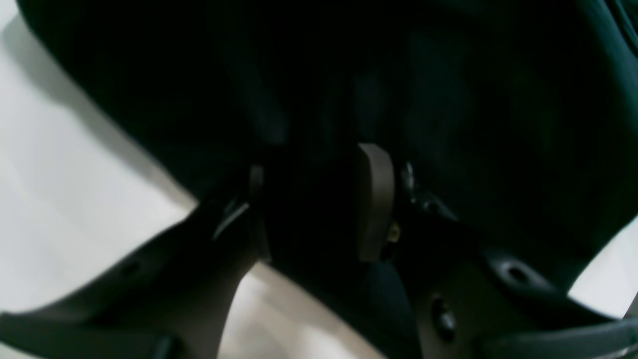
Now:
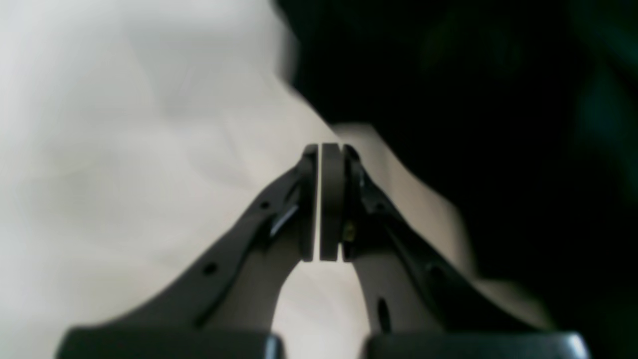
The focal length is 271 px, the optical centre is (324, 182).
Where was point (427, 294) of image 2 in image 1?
on the gripper
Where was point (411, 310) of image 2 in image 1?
on the gripper
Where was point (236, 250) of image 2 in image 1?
on the gripper
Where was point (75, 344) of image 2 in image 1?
on the gripper
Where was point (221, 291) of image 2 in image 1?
on the gripper
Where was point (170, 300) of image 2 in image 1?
on the gripper
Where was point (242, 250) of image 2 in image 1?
on the gripper
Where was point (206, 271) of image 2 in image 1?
on the gripper
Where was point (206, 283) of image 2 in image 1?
on the gripper
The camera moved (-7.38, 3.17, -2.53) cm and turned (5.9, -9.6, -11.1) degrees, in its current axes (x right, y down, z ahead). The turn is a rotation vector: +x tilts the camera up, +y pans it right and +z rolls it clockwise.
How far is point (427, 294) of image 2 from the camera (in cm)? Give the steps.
Same point in image 1: it moves with the camera, so can't triangulate
Depth by eye ≈ 5.7 cm
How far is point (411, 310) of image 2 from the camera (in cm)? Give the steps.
Same point in image 1: it moves with the camera, so can't triangulate
Depth by eye ≈ 6.1 cm
